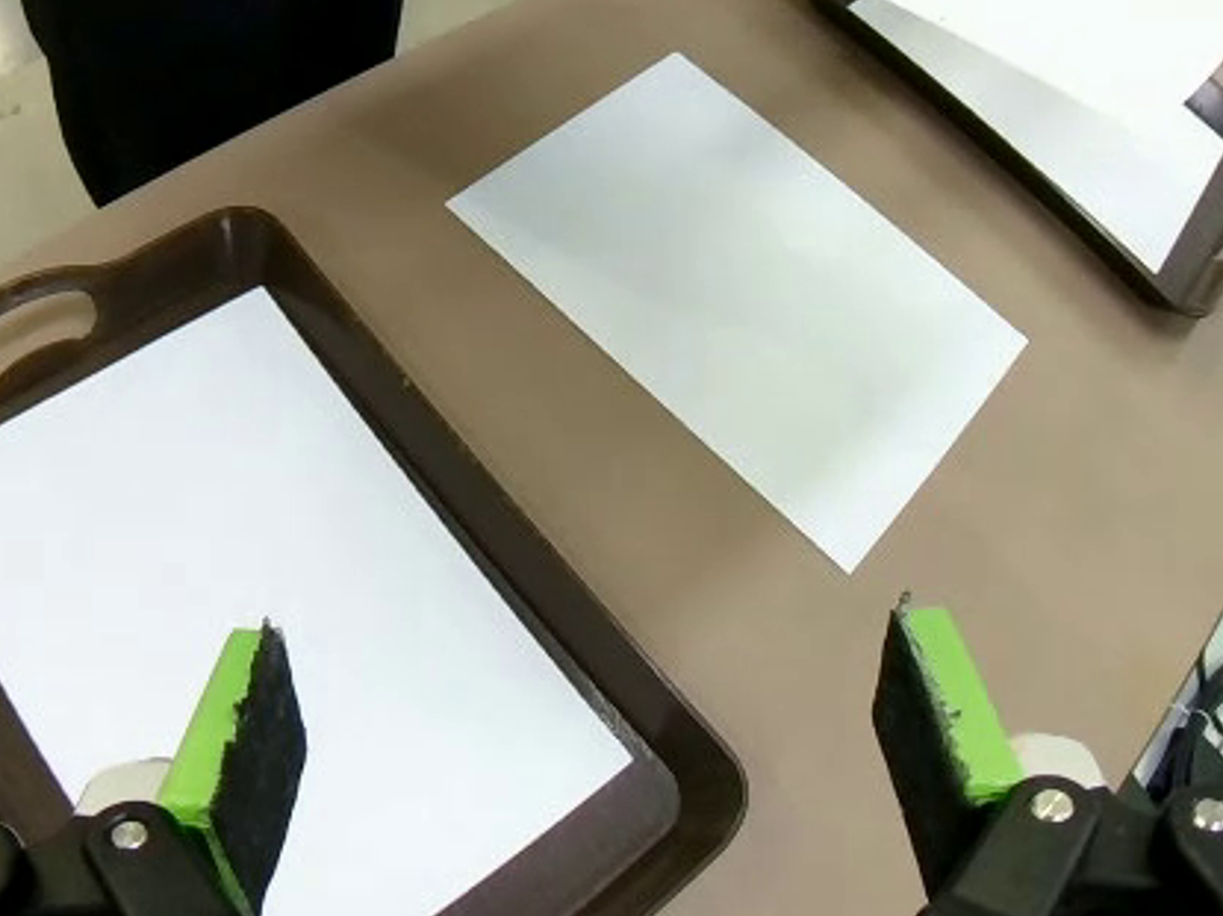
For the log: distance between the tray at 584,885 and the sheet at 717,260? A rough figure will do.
346 millimetres

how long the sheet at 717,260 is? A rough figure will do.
295 millimetres

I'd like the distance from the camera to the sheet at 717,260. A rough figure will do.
603 millimetres

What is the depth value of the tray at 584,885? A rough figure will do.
408 millimetres

